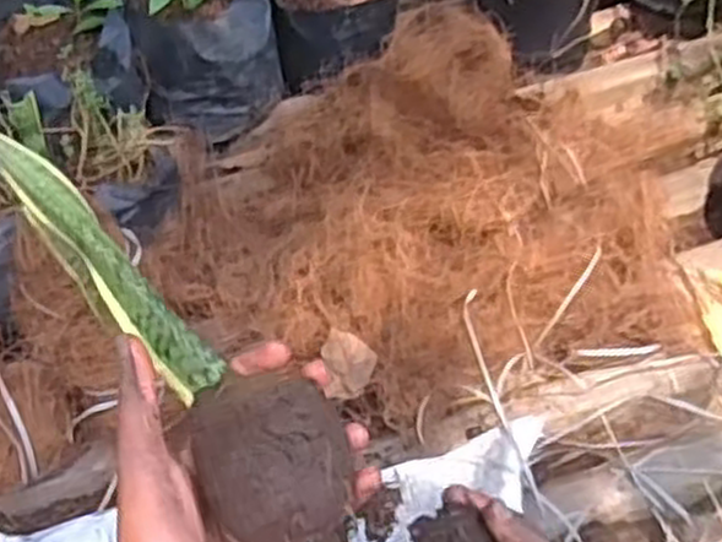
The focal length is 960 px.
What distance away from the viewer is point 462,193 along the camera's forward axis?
831 millimetres

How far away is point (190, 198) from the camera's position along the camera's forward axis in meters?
0.89

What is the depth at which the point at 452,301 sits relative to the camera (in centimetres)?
81.1

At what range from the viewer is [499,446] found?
728 millimetres

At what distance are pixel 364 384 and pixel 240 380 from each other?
384 millimetres

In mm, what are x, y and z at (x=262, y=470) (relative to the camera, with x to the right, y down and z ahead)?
(-41, 81, 392)

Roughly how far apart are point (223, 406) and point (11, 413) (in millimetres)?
374

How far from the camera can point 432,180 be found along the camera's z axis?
2.754 feet

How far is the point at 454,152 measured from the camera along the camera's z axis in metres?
0.85

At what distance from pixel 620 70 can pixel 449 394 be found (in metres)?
0.45

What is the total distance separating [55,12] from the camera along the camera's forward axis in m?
0.92

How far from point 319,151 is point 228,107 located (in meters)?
0.16

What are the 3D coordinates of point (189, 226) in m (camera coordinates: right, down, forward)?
(-0.161, -0.042, 0.882)

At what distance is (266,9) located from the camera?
95.0 cm

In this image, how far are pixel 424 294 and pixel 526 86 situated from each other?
0.32 metres

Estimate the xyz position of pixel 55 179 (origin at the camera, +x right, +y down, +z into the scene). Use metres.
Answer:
(-0.159, -0.048, 0.482)

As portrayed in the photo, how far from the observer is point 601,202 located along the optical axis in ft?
2.82
